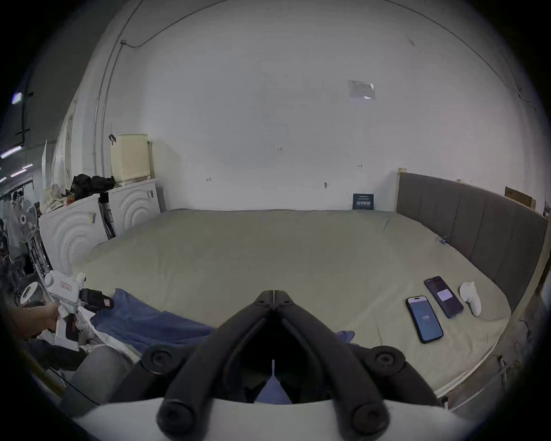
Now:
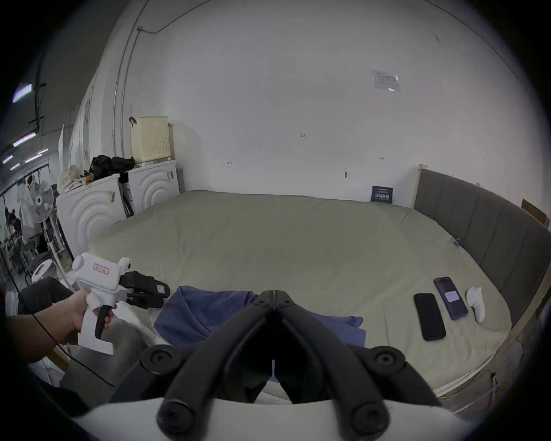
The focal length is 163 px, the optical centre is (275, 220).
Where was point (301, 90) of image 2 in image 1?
[277, 103]
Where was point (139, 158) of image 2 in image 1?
[118, 177]
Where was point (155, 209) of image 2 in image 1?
[137, 229]
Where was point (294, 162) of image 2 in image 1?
[273, 176]
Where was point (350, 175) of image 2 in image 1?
[330, 185]
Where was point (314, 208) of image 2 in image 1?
[296, 221]
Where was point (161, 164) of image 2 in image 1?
[141, 183]
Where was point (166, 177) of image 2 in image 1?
[146, 197]
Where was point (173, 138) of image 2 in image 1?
[153, 156]
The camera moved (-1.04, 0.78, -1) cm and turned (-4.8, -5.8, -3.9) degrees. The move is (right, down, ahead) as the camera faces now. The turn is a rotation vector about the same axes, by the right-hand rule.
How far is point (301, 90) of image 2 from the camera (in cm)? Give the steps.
In image 1: (277, 103)
Lens distortion: too large to triangulate
Depth ~ 95.5 cm
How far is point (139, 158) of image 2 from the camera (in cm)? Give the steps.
In image 1: (118, 177)
Lens distortion: too large to triangulate
Depth ~ 111.2 cm
